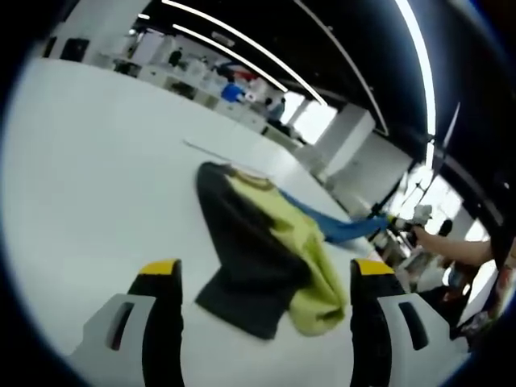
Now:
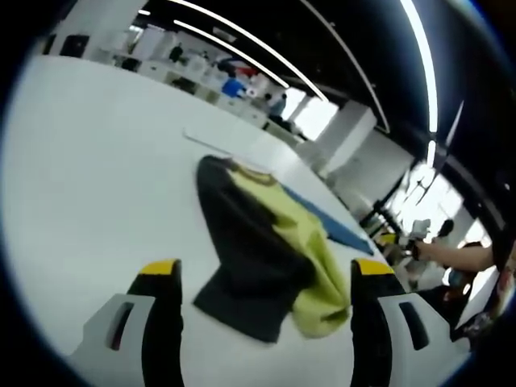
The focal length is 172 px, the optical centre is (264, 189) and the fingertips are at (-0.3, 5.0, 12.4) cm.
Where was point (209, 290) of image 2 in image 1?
[210, 290]
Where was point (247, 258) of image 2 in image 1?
[246, 259]
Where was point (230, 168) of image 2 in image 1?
[228, 173]
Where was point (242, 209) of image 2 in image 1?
[240, 213]
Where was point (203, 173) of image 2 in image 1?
[202, 179]
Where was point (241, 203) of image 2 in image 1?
[239, 207]
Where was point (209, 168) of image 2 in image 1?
[208, 173]
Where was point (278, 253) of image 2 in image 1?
[276, 255]
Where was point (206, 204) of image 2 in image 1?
[207, 208]
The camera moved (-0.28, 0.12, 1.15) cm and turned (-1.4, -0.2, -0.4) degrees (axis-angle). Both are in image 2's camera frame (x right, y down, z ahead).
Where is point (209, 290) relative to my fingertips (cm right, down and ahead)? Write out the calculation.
In image 1: (210, 290)
Lens distortion: too large to triangulate
Estimated depth ≈ 13.3 cm
Right of the camera ≈ -5.1 cm
Down from the camera ≈ 9.4 cm
From the fingertips = (right, down, depth) - fingertips = (-5.1, 9.4, 13.3) - (-0.3, 5.0, 12.4) = (-4.8, 4.4, 0.9) cm
Would the fingertips close on that exact spot? no
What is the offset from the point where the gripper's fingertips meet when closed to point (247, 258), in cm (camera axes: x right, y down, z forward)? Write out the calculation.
In image 1: (246, 259)
Lens distortion: small
Without the rotation = (246, 259) rotated by (1.4, 0.2, 0.4) degrees = (246, 254)
Parallax in y = 254 - 258 = -4 px, too small to triangulate
Estimated depth ≈ 18.2 cm
Right of the camera ≈ -1.9 cm
Down from the camera ≈ 7.8 cm
From the fingertips = (right, down, depth) - fingertips = (-1.9, 7.8, 18.2) - (-0.3, 5.0, 12.4) = (-1.6, 2.8, 5.8) cm
Would the fingertips close on that exact spot? no
